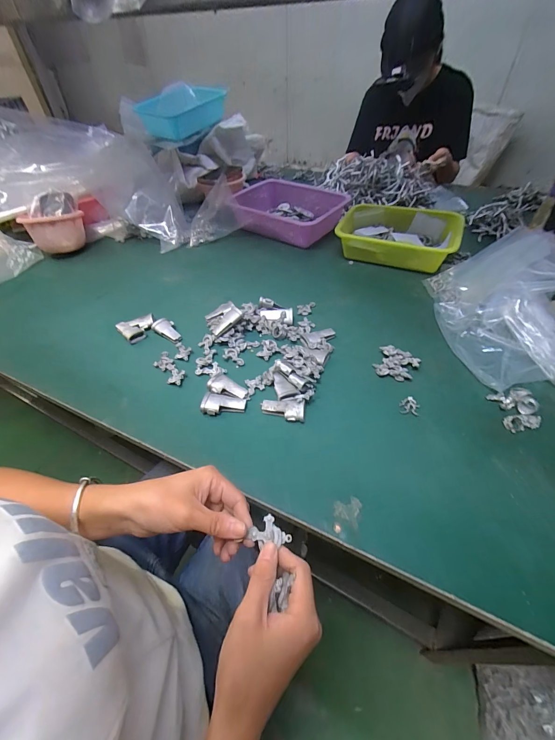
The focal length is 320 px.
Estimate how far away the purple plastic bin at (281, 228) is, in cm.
90.1
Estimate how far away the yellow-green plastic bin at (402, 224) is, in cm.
74.9
